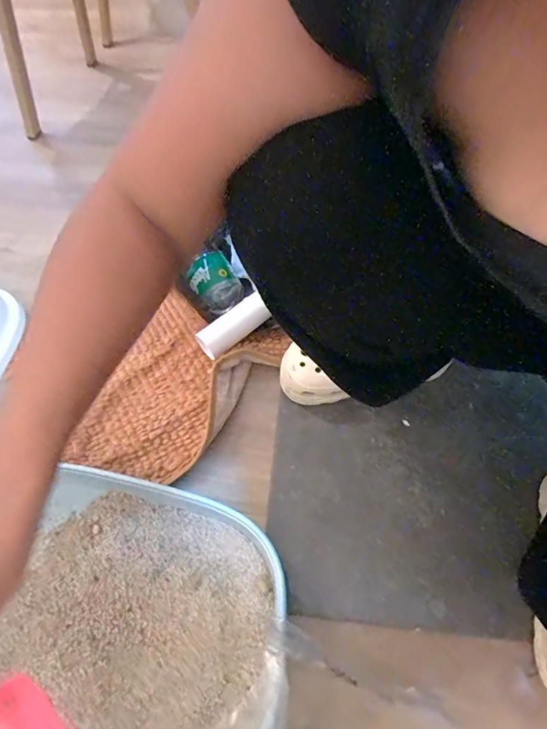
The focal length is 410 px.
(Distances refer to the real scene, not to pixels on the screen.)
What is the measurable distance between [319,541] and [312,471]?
3.27 inches

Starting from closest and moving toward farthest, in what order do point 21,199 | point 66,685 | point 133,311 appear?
point 133,311 < point 66,685 < point 21,199

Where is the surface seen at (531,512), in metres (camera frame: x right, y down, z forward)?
(0.314, 0.180, 0.500)

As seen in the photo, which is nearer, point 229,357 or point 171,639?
point 171,639

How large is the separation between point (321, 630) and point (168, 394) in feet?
1.166

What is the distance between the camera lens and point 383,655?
1.412ft

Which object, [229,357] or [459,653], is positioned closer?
[459,653]

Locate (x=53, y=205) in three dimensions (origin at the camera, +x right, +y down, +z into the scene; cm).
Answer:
(-52.2, -37.7, 97.8)

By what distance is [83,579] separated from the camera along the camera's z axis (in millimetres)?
463

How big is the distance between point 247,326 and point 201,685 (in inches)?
16.37

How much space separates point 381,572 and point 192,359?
15.11 inches

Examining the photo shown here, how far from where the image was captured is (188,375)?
24.36 inches

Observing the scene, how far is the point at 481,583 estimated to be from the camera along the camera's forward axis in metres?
0.466

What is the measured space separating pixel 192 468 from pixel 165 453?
0.143 ft

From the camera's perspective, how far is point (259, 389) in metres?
0.603

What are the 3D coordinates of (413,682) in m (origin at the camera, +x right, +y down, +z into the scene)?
(0.144, 0.325, 0.422)

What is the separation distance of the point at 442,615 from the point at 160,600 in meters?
0.306

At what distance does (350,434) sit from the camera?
55.4cm

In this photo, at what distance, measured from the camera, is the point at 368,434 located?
55.4cm

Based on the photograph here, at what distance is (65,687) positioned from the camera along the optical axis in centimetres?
40.1

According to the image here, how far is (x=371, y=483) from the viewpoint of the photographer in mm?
524

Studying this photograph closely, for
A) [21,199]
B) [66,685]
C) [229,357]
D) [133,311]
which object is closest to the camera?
[133,311]

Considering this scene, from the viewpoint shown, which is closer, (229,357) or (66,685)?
(66,685)
